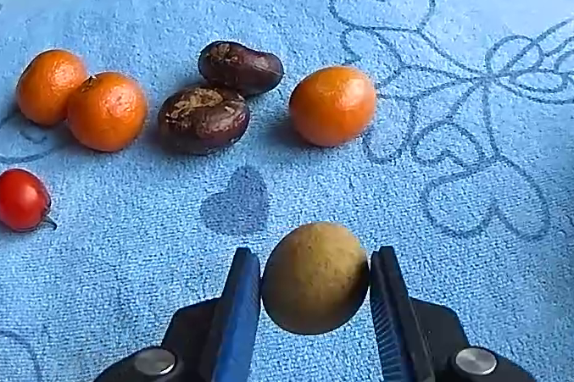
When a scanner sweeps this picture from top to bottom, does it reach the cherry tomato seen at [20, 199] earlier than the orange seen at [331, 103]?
no
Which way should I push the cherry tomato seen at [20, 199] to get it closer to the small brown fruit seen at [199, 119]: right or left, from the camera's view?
right
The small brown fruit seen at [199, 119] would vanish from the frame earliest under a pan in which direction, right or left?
right
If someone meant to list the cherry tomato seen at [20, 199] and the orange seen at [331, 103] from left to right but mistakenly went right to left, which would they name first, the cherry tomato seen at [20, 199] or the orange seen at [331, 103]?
the orange
